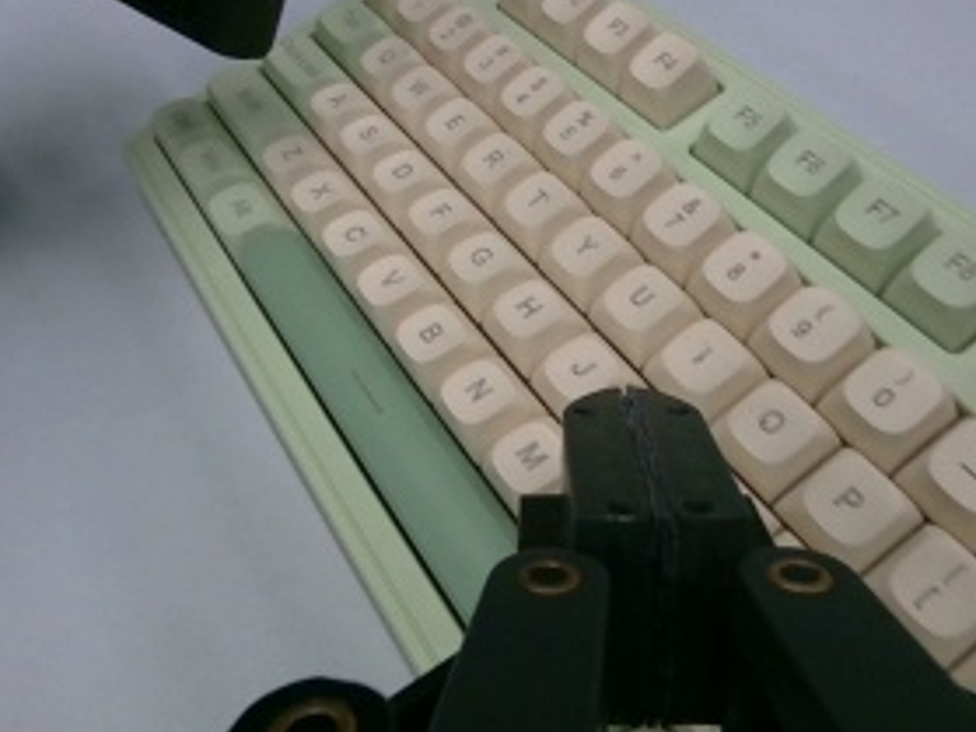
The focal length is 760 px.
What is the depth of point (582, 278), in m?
0.163
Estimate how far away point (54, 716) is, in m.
0.162
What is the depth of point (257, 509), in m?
0.180
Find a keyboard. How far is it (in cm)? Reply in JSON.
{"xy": [505, 211], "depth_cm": 17.9}
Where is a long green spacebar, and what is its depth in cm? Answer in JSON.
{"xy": [453, 516], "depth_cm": 14.3}
